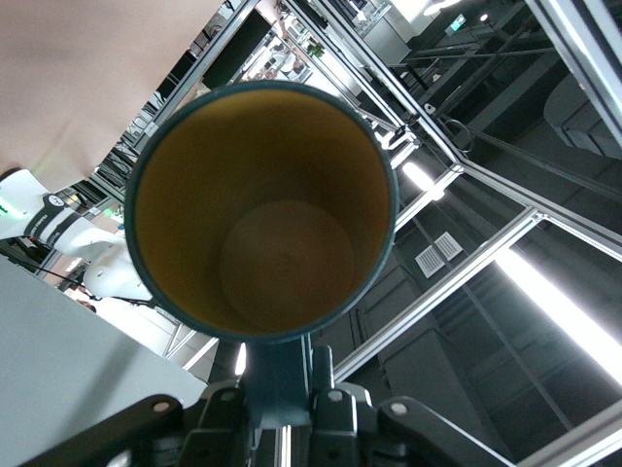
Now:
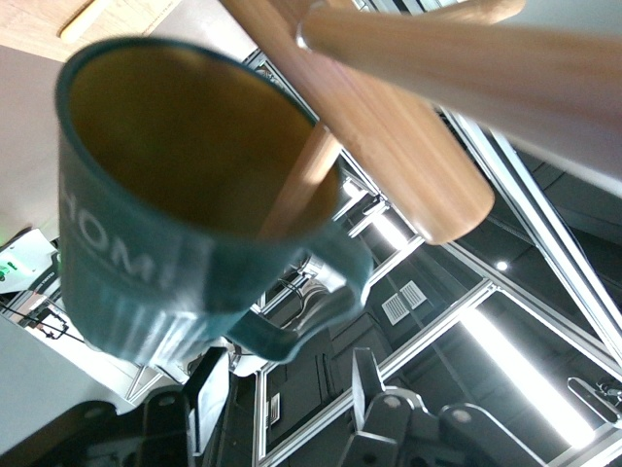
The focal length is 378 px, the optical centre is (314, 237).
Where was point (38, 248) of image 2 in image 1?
[27, 189]
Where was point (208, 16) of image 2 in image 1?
out of view
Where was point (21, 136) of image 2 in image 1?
out of view
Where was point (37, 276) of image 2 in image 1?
[30, 219]
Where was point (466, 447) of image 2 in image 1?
on the gripper
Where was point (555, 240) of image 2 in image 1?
out of view
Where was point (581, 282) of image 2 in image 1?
out of view
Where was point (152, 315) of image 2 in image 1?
out of view
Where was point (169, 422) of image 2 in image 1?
on the gripper
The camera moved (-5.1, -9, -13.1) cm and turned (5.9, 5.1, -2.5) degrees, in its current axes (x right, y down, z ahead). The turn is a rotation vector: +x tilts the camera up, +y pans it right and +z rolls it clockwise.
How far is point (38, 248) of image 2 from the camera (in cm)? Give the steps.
Same point in image 1: (27, 189)
Lens distortion: small
Without the rotation = (27, 189) rotated by (-5.9, -5.1, 2.5) degrees = (-25, 212)
Disparity in x = -25 − 38 = -63 px
Pixels from centre = -25 − 314 = -339 px
Depth = (focal length × move right − pixels from centre × move ahead) ÷ disparity = (378 × (-5.1) − (-339) × (-13.1)) ÷ (-63) = (-1927.8 − 4440.9) ÷ (-63) = -6368.7 ÷ (-63) = 101.1 cm
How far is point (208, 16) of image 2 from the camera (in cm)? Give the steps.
Same point in image 1: out of view, so can't triangulate
Depth by eye ≈ 79.2 cm
